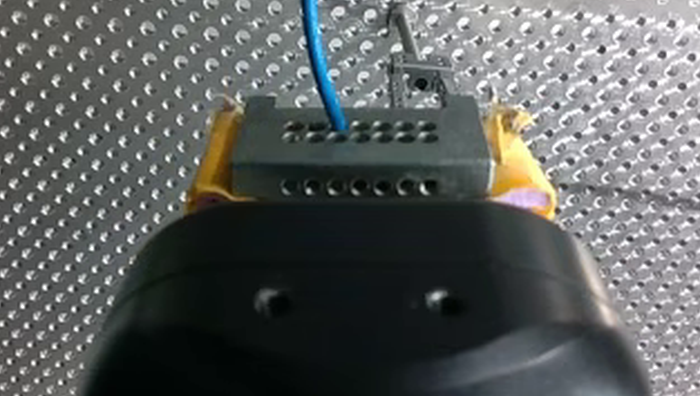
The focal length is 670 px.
Operator: Now find how far the spot at pixel (110, 77) is from the spot at pixel (674, 267).
A: 97 mm
B: 437 mm
C: 265 mm
D: 160 mm
Robot: B
Operator: whether the spot at pixel (549, 121) is farther from the viewer than the spot at pixel (27, 376)
A: No
B: Yes
Robot: A
Operator: how far away is the spot at pixel (549, 121) from the spot at pixel (647, 90)
A: 13 mm
B: 38 mm
C: 66 mm
D: 23 mm
Robot: C
Operator: Which one's nearer, the spot at pixel (687, 83) or the spot at pixel (674, 267)?
A: the spot at pixel (687, 83)
B: the spot at pixel (674, 267)
Robot: A
Operator: How far is the spot at pixel (110, 77) from where the picture was taken?
A: 891 mm
B: 1805 mm
C: 3657 mm
D: 439 mm
Robot: D
Operator: Distance of the spot at pixel (649, 180) relative to the spot at pixel (687, 83)?
A: 275 mm
B: 534 mm
C: 141 mm
D: 73 mm
Robot: D
